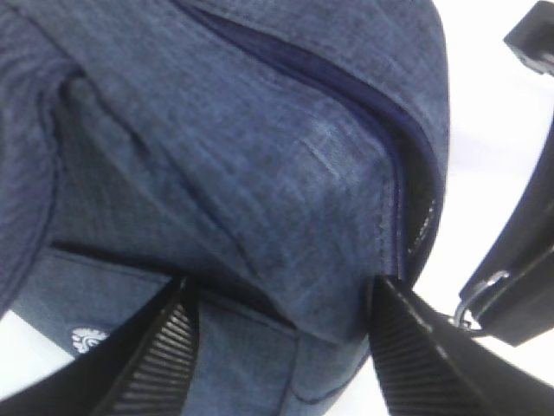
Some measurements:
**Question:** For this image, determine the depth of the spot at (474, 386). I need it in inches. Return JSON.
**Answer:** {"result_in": 2.7}

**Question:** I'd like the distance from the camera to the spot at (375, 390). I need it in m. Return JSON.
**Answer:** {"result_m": 0.221}

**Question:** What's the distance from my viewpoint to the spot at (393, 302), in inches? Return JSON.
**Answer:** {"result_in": 4.0}

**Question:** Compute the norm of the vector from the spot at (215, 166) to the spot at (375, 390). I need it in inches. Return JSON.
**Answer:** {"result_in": 7.3}

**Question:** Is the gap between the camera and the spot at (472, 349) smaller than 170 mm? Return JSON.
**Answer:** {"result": true}

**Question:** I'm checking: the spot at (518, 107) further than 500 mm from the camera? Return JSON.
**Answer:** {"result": false}

